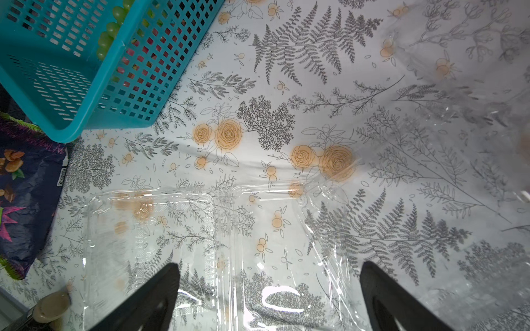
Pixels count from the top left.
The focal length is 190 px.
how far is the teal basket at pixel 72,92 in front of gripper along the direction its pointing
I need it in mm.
217 millimeters forward.

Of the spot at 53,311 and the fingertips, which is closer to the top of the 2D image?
The fingertips are closer to the top edge than the spot at 53,311.

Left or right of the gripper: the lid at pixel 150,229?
From what I can see, left.

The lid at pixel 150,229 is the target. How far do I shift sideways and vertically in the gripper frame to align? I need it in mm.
The gripper should go 180 millimeters left and 118 millimeters down.

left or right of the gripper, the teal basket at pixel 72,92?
The teal basket at pixel 72,92? left.

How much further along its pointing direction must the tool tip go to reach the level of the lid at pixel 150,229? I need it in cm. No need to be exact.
Approx. 15 centimeters.

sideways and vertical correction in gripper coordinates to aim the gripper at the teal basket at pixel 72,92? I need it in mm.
You'd move 281 millimeters left and 58 millimeters up.

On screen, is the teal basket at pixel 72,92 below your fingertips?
No.

